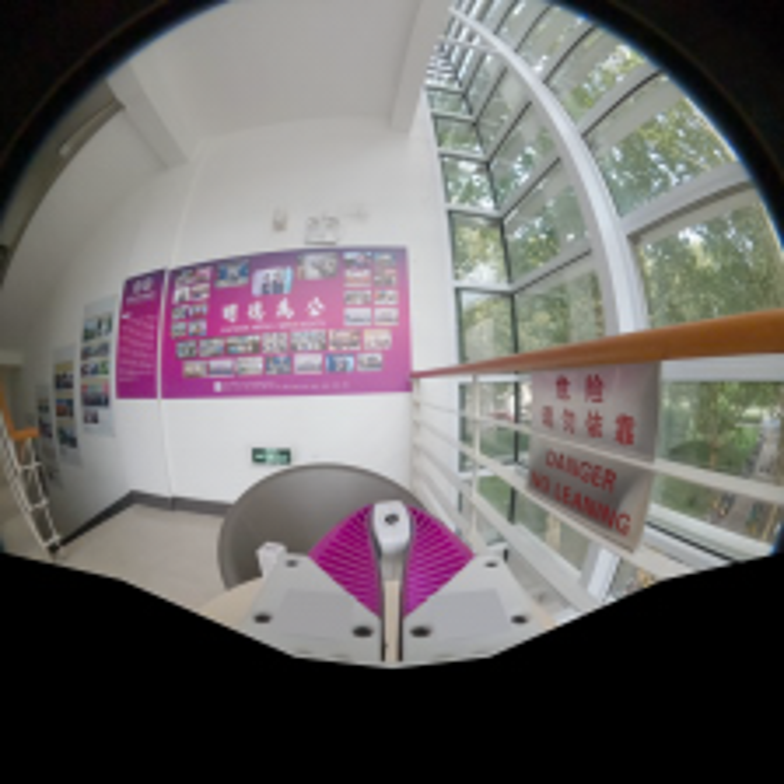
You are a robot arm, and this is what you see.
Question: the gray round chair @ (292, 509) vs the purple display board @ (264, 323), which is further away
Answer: the purple display board

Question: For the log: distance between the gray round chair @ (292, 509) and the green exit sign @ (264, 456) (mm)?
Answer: 1380 mm

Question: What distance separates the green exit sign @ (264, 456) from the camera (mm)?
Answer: 2299 mm

